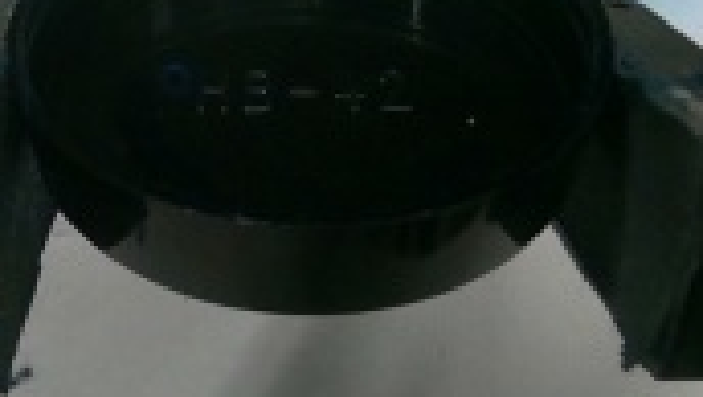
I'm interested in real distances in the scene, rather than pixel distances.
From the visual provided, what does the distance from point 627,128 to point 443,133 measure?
0.055 feet

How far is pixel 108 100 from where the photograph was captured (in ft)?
0.287

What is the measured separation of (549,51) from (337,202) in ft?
0.085

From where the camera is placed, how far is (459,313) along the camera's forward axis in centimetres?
13.6

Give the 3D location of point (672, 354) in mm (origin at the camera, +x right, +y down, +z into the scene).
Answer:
(27, 13, 81)

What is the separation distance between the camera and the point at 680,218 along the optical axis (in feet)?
0.251

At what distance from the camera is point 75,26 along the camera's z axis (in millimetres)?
87

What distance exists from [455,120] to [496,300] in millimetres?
53

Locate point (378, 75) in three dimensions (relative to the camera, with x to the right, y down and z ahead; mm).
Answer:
(3, -13, 91)

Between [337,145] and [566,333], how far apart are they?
61 millimetres

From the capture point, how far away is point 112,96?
8.8 centimetres

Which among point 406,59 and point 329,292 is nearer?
point 329,292

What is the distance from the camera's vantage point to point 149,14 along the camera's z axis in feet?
0.301

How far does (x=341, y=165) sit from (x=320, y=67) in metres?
0.011

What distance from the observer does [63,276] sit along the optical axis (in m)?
0.139

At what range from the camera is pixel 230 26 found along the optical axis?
93mm

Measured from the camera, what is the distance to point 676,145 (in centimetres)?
7.7

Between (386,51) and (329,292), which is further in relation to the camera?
(386,51)

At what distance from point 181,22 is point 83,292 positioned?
0.062 meters

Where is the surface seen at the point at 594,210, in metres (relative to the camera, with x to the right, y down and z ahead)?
(0.023, 0.001, 0.090)
